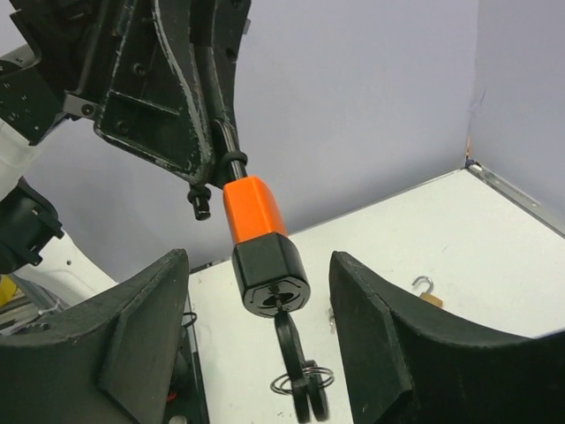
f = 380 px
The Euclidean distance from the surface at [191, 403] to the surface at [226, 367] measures 81 mm.
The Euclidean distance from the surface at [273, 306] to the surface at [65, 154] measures 681 mm.
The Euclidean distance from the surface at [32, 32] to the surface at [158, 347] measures 253 mm.
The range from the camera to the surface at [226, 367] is 659 mm.
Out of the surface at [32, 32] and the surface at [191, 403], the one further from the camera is the surface at [191, 403].
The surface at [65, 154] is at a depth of 672 mm.
